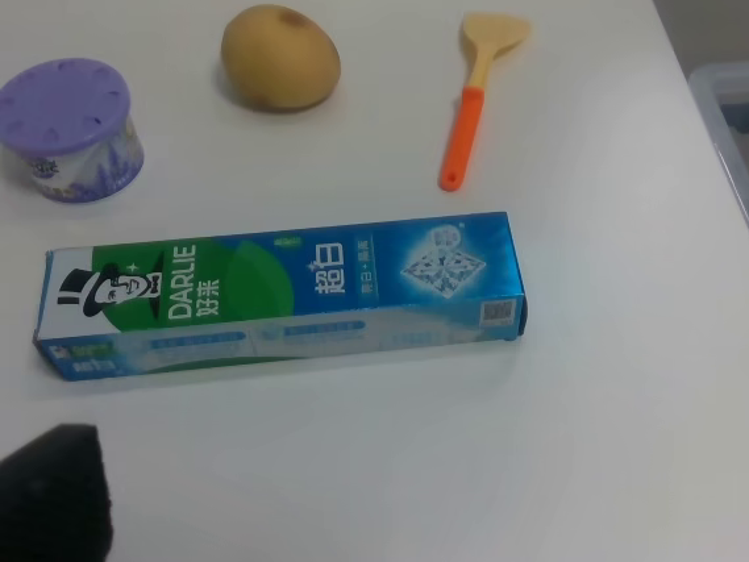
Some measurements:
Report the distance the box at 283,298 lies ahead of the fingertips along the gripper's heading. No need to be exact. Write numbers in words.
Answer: twenty-seven centimetres
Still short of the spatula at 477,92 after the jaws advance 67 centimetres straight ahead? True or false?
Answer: false
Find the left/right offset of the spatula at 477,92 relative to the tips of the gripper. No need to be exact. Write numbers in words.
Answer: right four centimetres
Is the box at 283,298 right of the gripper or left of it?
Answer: left
